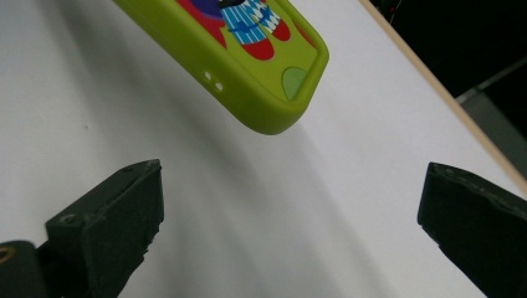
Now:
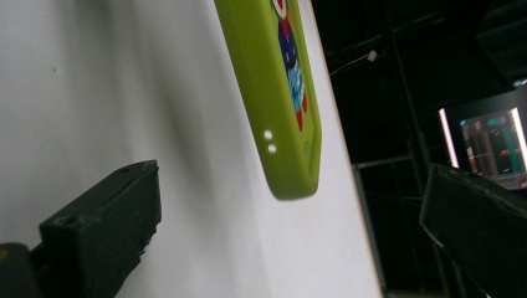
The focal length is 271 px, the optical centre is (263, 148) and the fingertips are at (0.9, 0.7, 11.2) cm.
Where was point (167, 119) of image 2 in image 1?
[190, 124]
